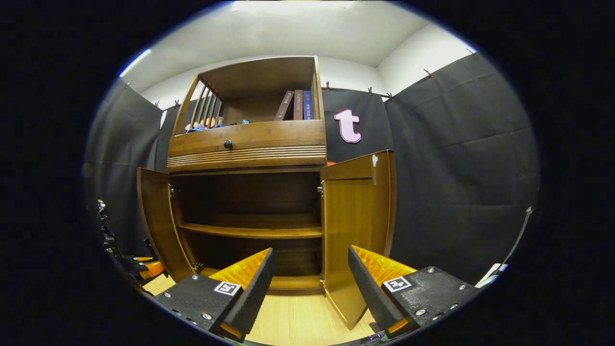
Prompt: camera distance: the surface at (311, 214) less than the surface at (232, 272)? Format: JSON
Response: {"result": false}

Prompt: closest to cam between the surface at (217, 212) and the surface at (179, 180)? Format: JSON
Response: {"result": "surface at (179, 180)"}

Prompt: i need the depth for the surface at (207, 268)
(Unit: millimeters) A rough figure will do. Format: JSON
Response: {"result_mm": 463}

Prompt: Estimate how far from the lens the surface at (301, 68) is. (Unit: millimeters) A rough figure will do. Format: JSON
Response: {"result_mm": 572}

